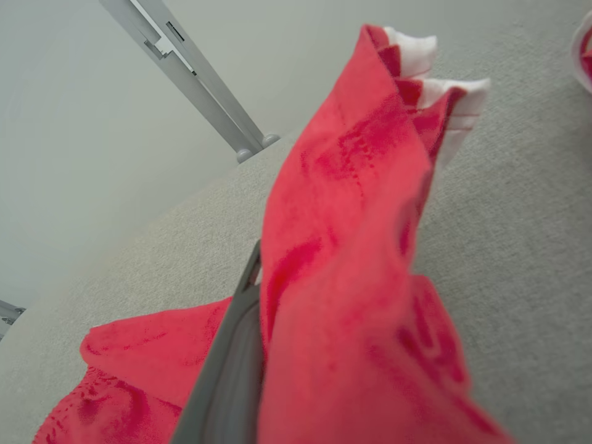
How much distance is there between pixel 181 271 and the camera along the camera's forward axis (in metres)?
0.27

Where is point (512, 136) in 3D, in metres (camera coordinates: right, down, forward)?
(0.120, -0.047, 0.177)

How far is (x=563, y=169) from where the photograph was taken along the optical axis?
6.02 inches

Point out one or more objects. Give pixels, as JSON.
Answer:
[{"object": "red cloth", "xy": [353, 247]}]

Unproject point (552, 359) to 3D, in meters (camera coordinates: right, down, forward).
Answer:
(0.093, 0.050, 0.116)

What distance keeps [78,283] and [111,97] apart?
0.36 metres

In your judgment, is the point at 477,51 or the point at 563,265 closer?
the point at 563,265

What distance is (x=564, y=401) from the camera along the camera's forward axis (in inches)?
4.26

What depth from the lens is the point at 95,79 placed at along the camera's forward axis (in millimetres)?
523

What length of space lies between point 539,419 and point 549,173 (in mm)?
109

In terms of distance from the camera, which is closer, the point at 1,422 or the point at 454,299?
the point at 454,299

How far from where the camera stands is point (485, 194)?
166 millimetres

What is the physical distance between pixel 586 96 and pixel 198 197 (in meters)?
0.33

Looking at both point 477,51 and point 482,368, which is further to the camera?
point 477,51

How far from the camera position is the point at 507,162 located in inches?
6.69

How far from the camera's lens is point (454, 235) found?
0.527 feet

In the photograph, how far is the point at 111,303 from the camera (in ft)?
1.00

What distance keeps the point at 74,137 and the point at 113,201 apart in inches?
6.97
